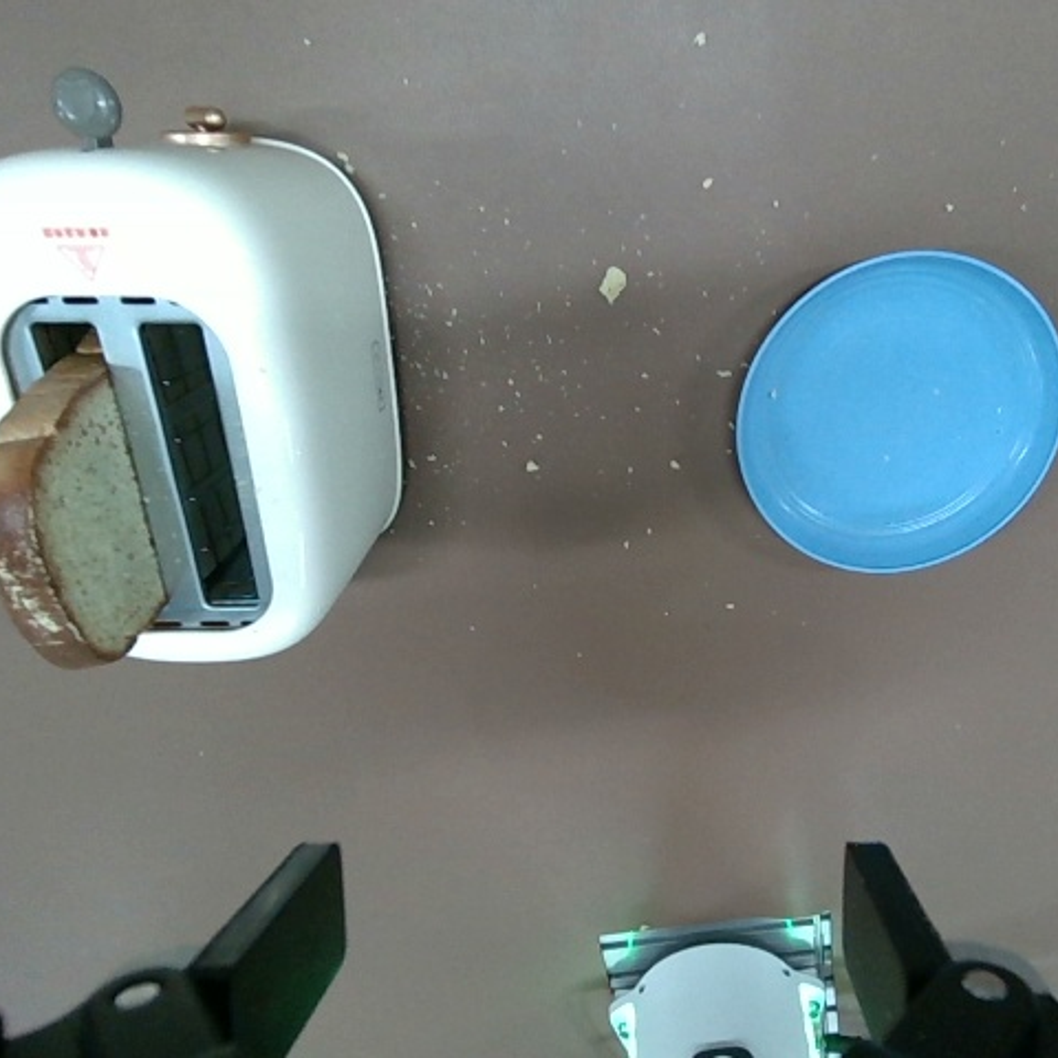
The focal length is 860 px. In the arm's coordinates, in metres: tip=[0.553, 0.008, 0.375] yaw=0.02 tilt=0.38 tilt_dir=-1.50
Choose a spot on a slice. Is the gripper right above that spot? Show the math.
Slice: at (54, 486)
Going straight down, the gripper lands at: (617, 353)
Offset right in the image ≈ -0.199 m
Offset up in the image ≈ 0.015 m, ignoring height (the point only appears below the landing spot because of the viewpoint)
Image right, in the arm's axes = (cos(yaw), sin(yaw)) = (cos(0.02), sin(0.02)) = (1.000, 0.020)
Image up, in the arm's axes = (-sin(yaw), cos(yaw)) = (-0.020, 1.000)
Move = offset right × image right + offset up × image up = -0.199 × (1.000, 0.020) + 0.015 × (-0.020, 1.000) = (-0.199, 0.011) m
Goal = tip + move = (0.553, 0.008) + (-0.199, 0.011) = (0.354, 0.019) m
Length of the move = √((-0.199)² + 0.011²) = 0.199 m
Lined up (within 0.02 m)? 0.199 ≥ 0.02, so no
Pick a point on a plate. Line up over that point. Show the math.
Plate: at (904, 397)
Going straight down, the gripper lands at: (617, 353)
Offset right in the image ≈ 0.172 m
Offset up in the image ≈ -0.030 m
Image right, in the arm's axes = (cos(yaw), sin(yaw)) = (cos(0.02), sin(0.02)) = (1.000, 0.020)
Image up, in the arm's axes = (-sin(yaw), cos(yaw)) = (-0.020, 1.000)
Move = offset right × image right + offset up × image up = 0.172 × (1.000, 0.020) + (-0.030) × (-0.020, 1.000) = (0.173, -0.027) m
Goal = tip + move = (0.553, 0.008) + (0.173, -0.027) = (0.726, -0.019) m
Length of the move = √(0.173² + (-0.027)²) = 0.175 m
Lined up already (within 0.02 m)? 0.175 ≥ 0.02, so no
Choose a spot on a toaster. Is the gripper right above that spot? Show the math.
Toaster: at (210, 252)
Going straight down, the gripper lands at: (617, 353)
Offset right in the image ≈ -0.150 m
Offset up in the image ≈ 0.085 m
Image right, in the arm's axes = (cos(yaw), sin(yaw)) = (cos(0.02), sin(0.02)) = (1.000, 0.020)
Image up, in the arm's axes = (-sin(yaw), cos(yaw)) = (-0.020, 1.000)
Move = offset right × image right + offset up × image up = -0.150 × (1.000, 0.020) + 0.085 × (-0.020, 1.000) = (-0.152, 0.082) m
Goal = tip + move = (0.553, 0.008) + (-0.152, 0.082) = (0.401, 0.090) m
Length of the move = √((-0.152)² + 0.082²) = 0.173 m
Lined up (within 0.02 m)? 0.173 ≥ 0.02, so no
